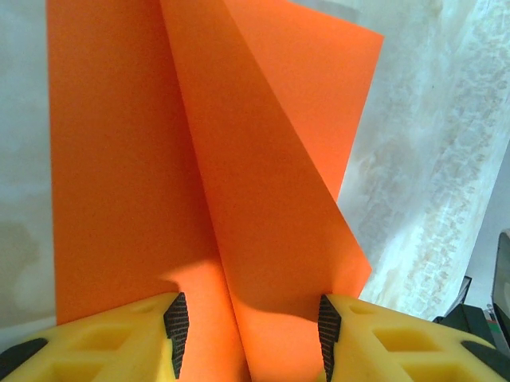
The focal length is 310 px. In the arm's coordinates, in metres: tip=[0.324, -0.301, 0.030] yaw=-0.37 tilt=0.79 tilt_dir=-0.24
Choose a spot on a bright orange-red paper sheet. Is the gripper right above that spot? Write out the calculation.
Bright orange-red paper sheet: at (225, 218)
Where the gripper would land: (239, 299)
Error right in the picture ≈ -0.002 m
Error up in the picture ≈ 0.027 m
Picture right, in the arm's axes = (cos(yaw), sin(yaw)) = (cos(-0.37), sin(-0.37)) = (0.932, -0.362)
Picture up, in the arm's axes = (-sin(yaw), cos(yaw)) = (0.362, 0.932)
Move = error right × picture right + error up × picture up = -0.002 × (0.932, -0.362) + 0.027 × (0.362, 0.932) = (0.008, 0.026) m
New position = tip + move = (0.324, -0.301) + (0.008, 0.026) = (0.332, -0.275) m
Distance to move = √(0.008² + 0.026²) = 0.027 m
Lined up (within 0.02 m)? 0.027 ≥ 0.02, so no
